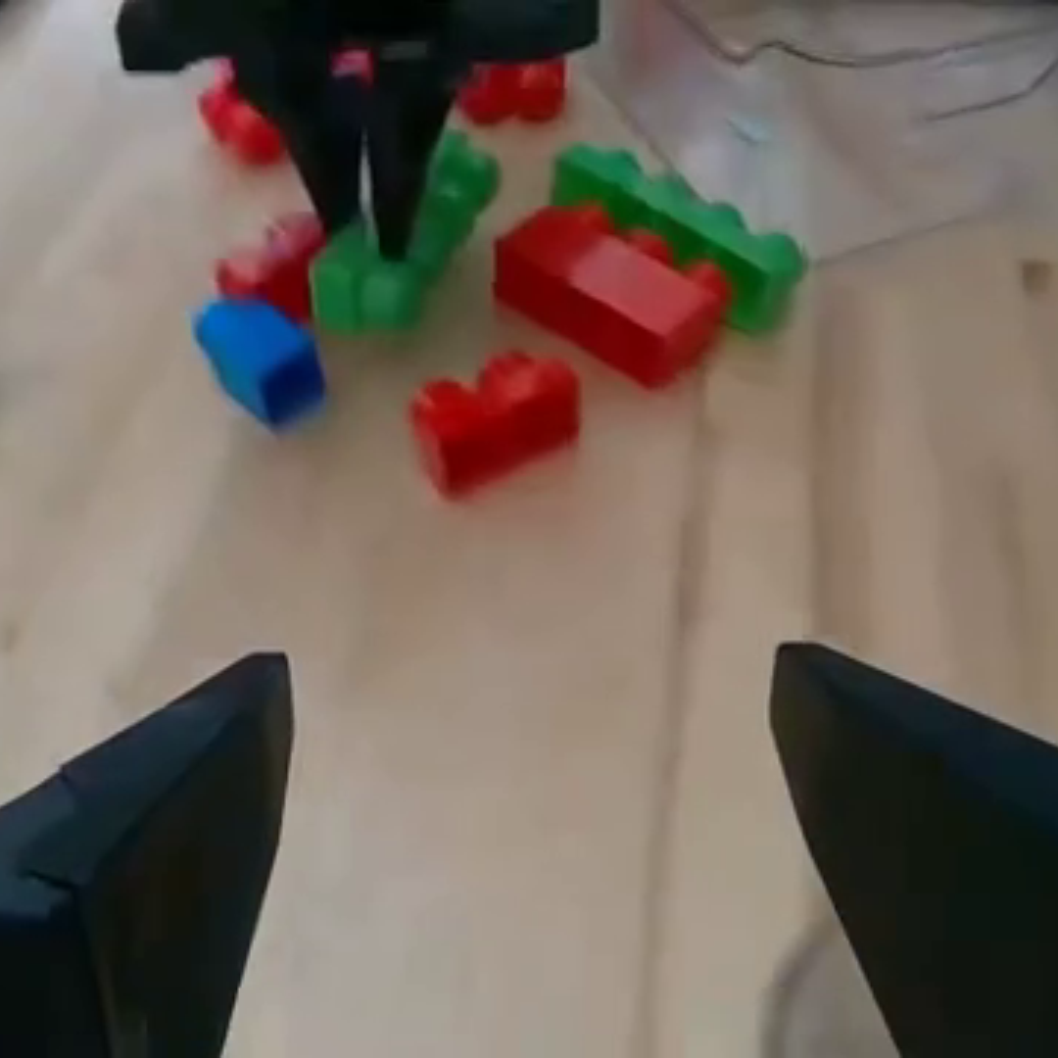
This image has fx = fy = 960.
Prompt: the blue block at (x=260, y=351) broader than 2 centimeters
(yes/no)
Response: yes

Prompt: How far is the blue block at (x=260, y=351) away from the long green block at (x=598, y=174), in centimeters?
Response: 18.7 centimeters

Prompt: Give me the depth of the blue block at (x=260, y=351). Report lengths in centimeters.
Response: 39.4 centimeters

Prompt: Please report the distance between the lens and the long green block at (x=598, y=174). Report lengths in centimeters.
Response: 45.2 centimeters

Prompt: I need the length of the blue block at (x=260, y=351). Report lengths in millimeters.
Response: 61 millimeters

